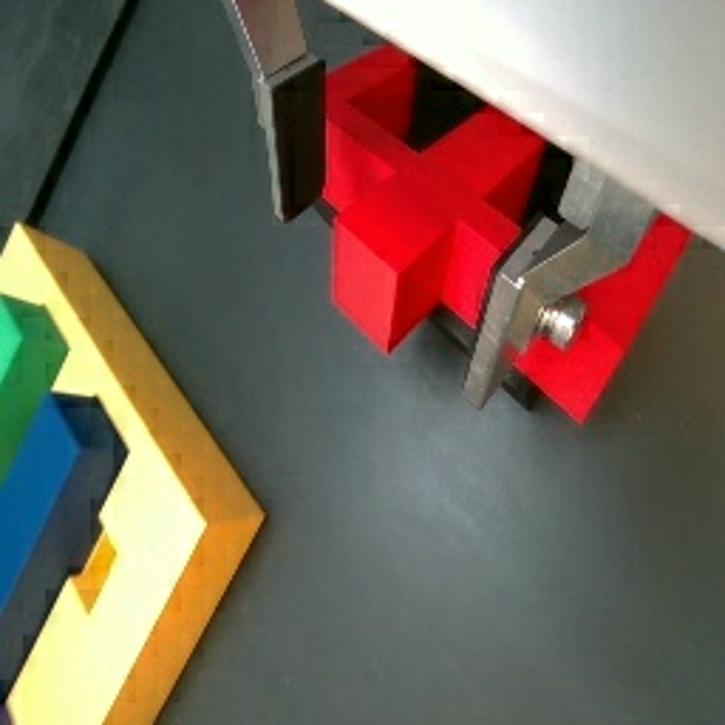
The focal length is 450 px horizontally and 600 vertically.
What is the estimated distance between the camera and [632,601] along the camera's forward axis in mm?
185

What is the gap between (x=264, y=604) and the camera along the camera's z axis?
25.4 cm

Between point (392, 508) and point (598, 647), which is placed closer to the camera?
point (598, 647)

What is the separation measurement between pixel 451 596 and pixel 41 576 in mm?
212

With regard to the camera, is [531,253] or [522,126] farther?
[522,126]

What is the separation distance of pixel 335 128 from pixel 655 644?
0.682ft

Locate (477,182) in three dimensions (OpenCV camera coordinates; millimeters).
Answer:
(48, -53, 172)

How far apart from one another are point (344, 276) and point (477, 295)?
0.050 metres

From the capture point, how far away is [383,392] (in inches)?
9.48

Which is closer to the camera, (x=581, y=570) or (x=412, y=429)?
(x=581, y=570)

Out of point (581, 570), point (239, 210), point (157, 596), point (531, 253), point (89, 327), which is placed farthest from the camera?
point (239, 210)

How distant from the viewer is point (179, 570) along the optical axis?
0.214m

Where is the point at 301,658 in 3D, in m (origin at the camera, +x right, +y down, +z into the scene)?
(-0.029, 0.120, 0.241)

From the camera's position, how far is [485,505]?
0.214 metres

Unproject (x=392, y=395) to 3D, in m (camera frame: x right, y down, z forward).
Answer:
(0.021, 0.012, 0.239)

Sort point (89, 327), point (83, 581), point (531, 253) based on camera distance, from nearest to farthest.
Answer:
1. point (531, 253)
2. point (83, 581)
3. point (89, 327)

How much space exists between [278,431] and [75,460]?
10.4 centimetres

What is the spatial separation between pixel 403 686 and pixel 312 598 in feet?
0.190

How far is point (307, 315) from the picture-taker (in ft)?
0.871

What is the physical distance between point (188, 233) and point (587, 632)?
296 mm

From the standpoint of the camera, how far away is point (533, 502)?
0.673ft

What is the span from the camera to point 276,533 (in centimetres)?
25.7

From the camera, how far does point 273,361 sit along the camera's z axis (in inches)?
10.69
